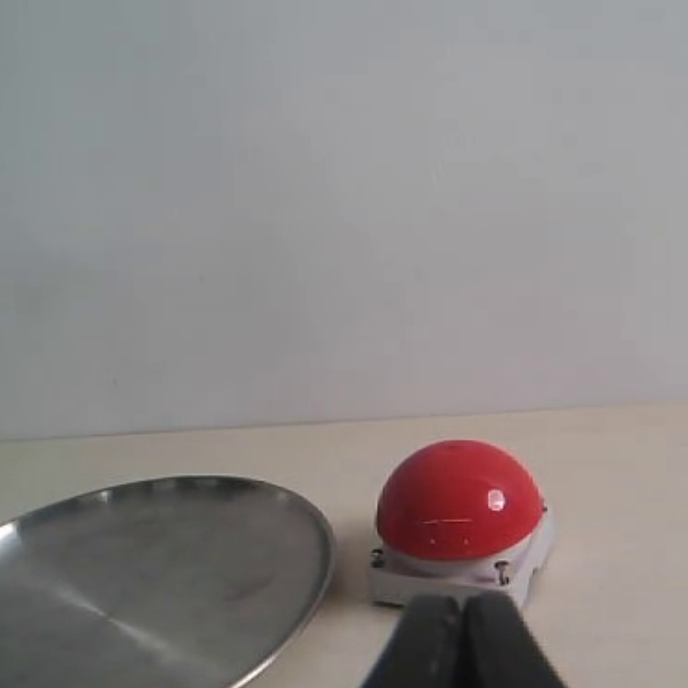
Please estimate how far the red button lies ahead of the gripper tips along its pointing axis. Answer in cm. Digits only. 32
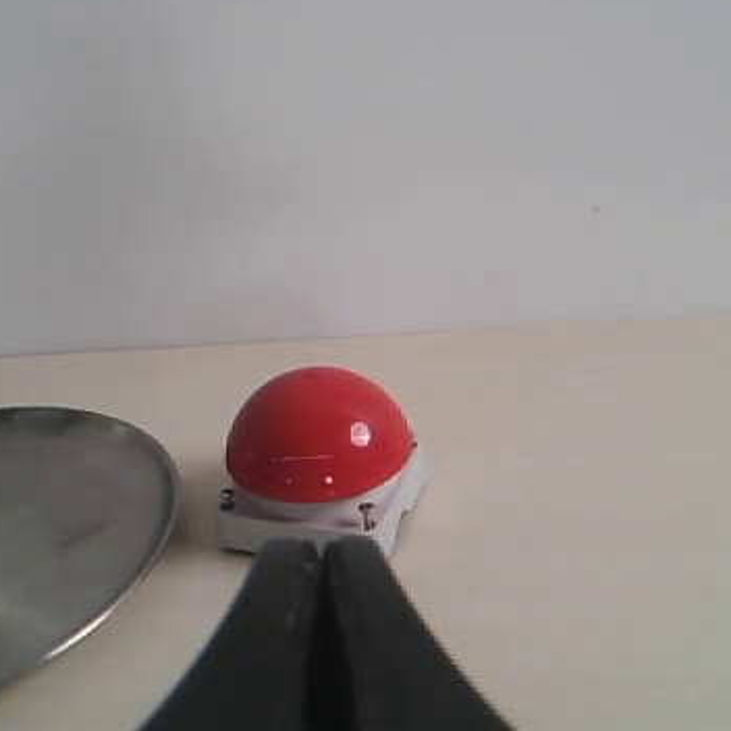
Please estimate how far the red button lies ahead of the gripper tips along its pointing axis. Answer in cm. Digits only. 32
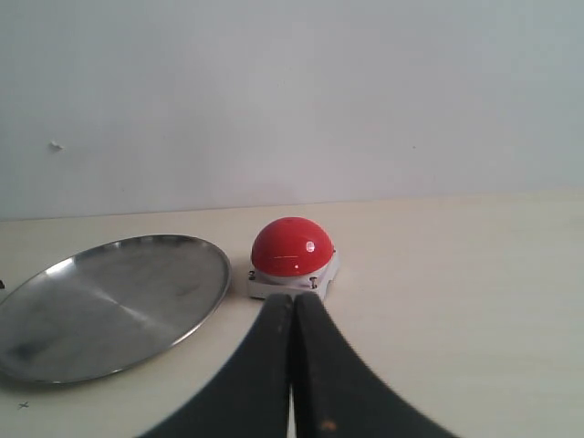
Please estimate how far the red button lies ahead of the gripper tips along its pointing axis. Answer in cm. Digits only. 32
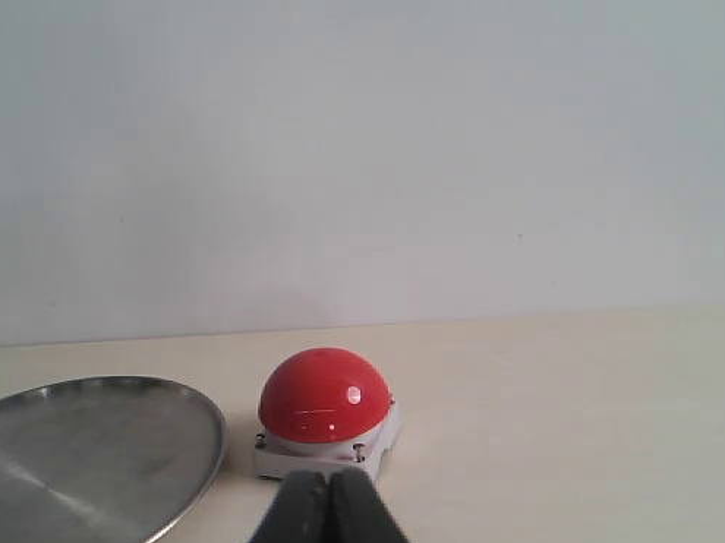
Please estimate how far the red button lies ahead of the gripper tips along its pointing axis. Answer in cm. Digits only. 32
